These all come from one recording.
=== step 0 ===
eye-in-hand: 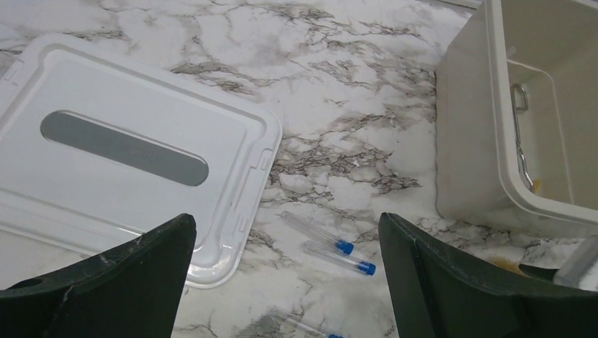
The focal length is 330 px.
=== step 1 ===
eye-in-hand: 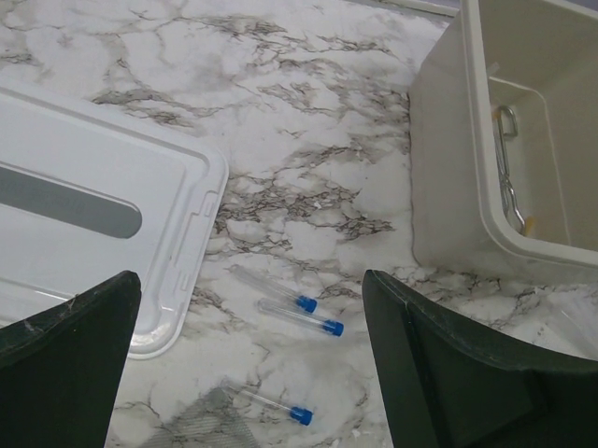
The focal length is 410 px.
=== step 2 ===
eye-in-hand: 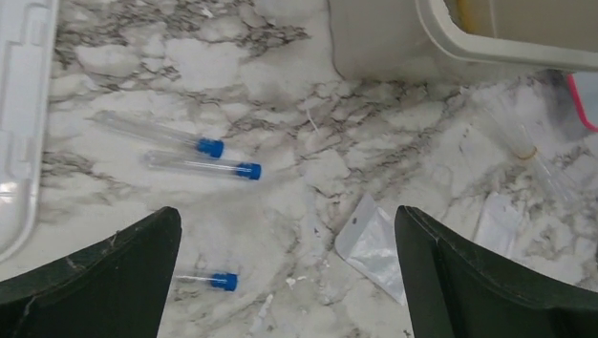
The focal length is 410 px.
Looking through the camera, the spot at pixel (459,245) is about 103 mm away.
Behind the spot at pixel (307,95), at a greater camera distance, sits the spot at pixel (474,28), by 70 mm.
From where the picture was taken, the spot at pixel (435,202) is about 412 mm away.
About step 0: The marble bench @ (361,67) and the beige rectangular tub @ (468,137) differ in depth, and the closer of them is the beige rectangular tub.
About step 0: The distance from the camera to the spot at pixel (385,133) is 443 mm.
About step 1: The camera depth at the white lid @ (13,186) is 330 mm.
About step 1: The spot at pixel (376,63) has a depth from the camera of 530 mm.
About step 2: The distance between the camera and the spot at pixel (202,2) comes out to 321 mm.
